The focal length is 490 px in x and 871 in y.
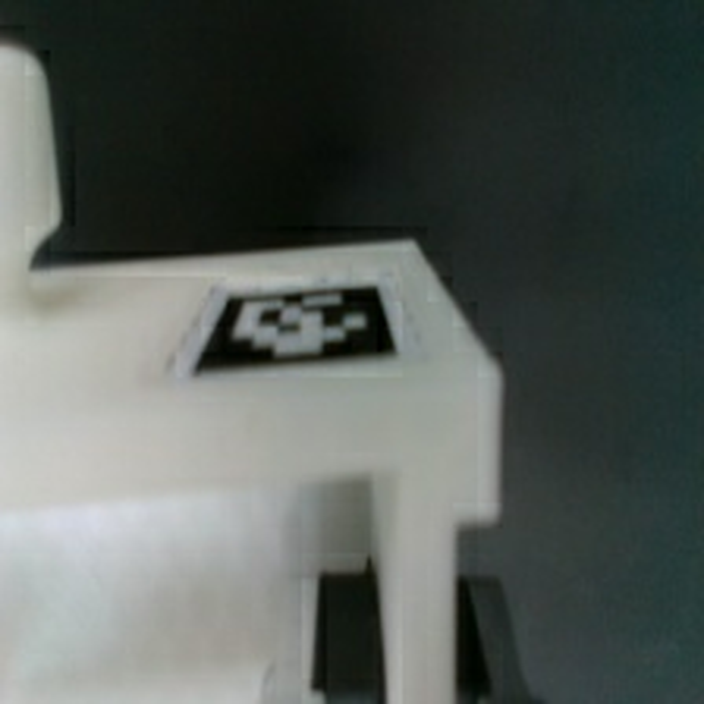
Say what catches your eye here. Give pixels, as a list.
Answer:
- tray (315, 425)

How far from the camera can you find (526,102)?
0.395ft

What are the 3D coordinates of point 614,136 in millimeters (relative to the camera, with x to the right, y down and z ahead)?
(64, -29, 124)

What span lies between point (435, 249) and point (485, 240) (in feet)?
0.04

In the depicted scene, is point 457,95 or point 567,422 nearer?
point 457,95

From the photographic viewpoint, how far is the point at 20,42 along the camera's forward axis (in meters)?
0.11

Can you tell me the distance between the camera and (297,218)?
4.82 inches

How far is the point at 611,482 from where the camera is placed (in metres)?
0.14

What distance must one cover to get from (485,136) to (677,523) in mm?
92

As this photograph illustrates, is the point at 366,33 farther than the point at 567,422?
No

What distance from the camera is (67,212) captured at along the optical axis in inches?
4.65

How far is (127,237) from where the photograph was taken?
0.395 feet

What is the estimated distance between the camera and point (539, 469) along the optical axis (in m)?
0.14

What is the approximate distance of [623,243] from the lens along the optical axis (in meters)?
0.13

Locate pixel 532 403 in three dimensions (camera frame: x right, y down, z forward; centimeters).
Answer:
(4.9, 0.9, 13.8)

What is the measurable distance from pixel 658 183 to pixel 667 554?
6.7 cm

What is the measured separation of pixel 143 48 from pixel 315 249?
46 mm
